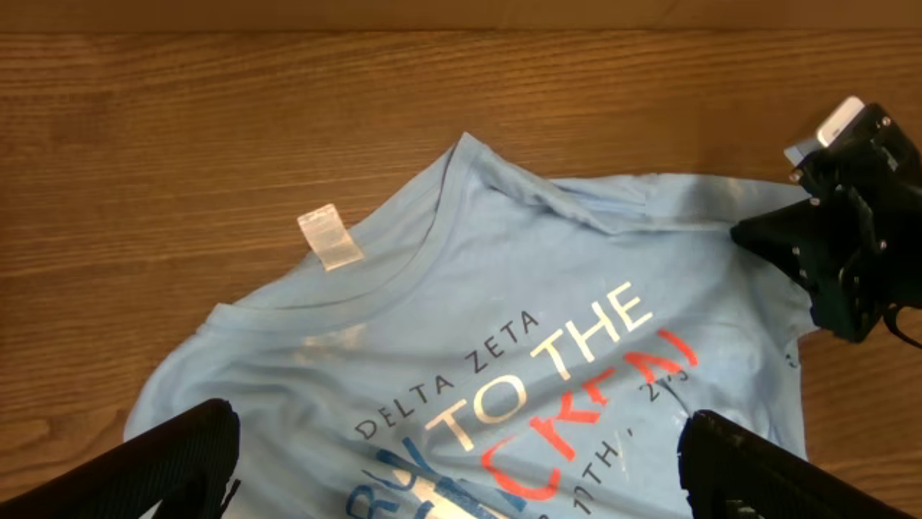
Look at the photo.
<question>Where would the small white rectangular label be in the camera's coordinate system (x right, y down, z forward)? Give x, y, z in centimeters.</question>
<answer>(-9.5, -2.0, 32.4)</answer>
